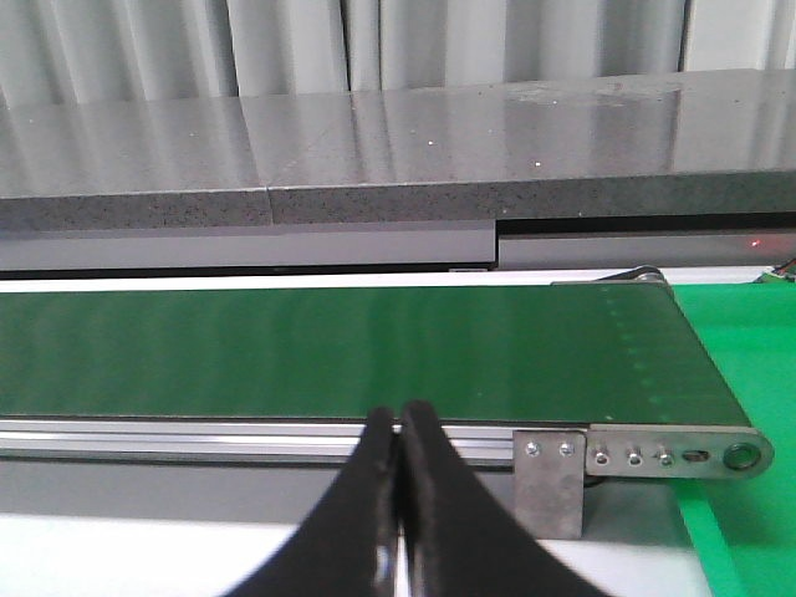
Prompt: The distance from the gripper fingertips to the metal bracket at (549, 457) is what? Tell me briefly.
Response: About 19.0 centimeters from the metal bracket at (549, 457).

